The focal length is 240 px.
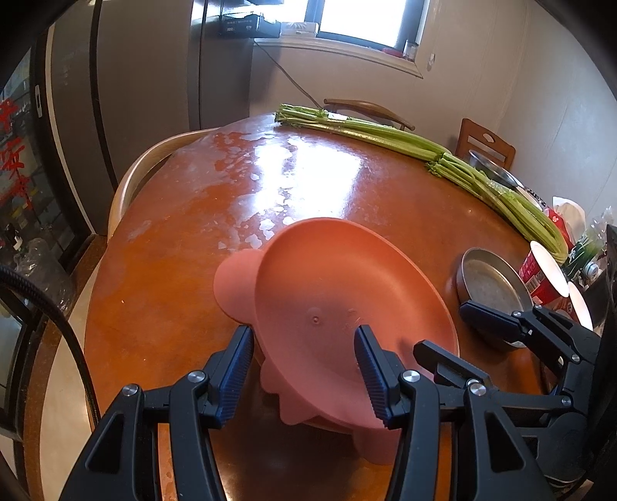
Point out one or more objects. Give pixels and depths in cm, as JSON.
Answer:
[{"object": "round table", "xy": [193, 232], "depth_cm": 21.5}, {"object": "pink plastic plate", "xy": [348, 301], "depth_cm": 16.3}]

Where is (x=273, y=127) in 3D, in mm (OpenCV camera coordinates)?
(-70, -302, 436)

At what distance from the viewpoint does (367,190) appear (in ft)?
1.03

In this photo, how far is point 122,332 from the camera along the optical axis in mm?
139

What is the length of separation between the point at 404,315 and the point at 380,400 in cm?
10.5

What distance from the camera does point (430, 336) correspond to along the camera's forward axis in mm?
154

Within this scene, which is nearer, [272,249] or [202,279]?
[272,249]

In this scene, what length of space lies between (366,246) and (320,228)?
0.126 feet

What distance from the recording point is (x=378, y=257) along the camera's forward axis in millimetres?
177

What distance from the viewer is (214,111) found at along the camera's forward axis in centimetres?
73.6

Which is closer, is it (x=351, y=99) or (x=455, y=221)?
(x=455, y=221)

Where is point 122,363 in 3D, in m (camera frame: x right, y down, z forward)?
(-0.136, 0.069, 0.124)

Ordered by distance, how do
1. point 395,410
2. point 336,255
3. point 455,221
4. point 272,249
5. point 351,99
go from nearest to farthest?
point 395,410
point 272,249
point 336,255
point 455,221
point 351,99

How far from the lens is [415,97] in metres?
0.95

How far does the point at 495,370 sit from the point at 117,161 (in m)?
1.27

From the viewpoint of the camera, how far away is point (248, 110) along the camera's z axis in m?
1.10

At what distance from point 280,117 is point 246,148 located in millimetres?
156

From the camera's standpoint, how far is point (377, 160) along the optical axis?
397 millimetres
